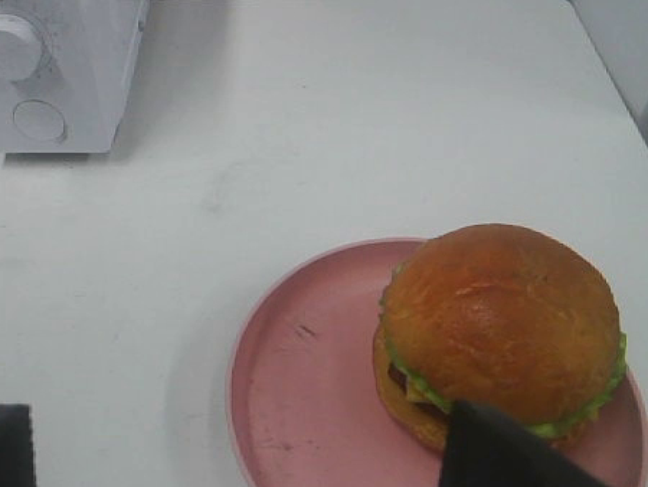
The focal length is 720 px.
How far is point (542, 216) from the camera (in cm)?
48.8
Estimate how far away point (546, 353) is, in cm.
30.0
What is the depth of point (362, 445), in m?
0.374
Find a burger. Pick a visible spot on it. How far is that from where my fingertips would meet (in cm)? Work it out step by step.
Where the fingertips would meet: at (236, 455), depth ≈ 12.0 cm
Burger: at (498, 332), depth ≈ 30.4 cm
Forward = object depth − fingertip depth = 30.4 − 12.0 = 18.4 cm
Right of the fingertips ≈ 11.1 cm
Down from the fingertips ≈ -0.5 cm
Total distance = √(forward² + right² + down²) = √(18.4² + 11.1² + (-0.5)²) = 21.5 cm
